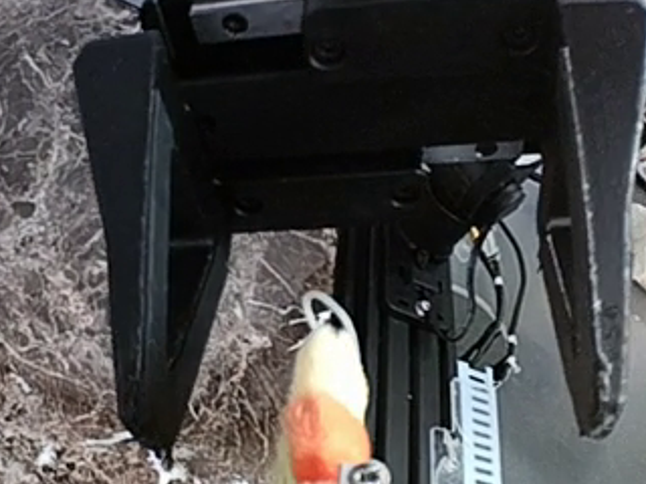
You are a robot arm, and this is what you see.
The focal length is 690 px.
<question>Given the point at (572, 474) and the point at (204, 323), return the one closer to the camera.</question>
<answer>point at (204, 323)</answer>
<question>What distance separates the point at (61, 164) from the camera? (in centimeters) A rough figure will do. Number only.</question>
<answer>49</answer>
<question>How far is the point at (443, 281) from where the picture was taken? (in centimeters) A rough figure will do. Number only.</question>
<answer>61</answer>
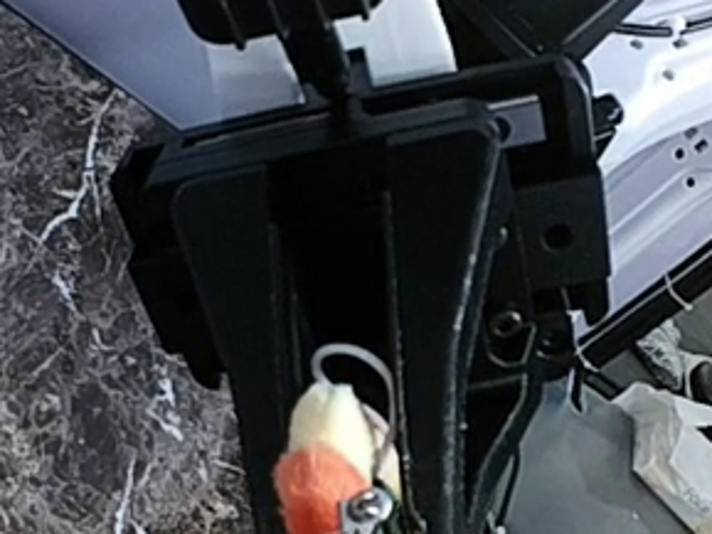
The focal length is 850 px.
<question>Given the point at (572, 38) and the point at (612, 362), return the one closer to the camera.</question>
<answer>point at (572, 38)</answer>
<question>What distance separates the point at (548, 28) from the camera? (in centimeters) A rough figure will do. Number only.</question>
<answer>22</answer>
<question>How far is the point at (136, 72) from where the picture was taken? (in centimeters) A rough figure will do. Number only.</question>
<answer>72</answer>
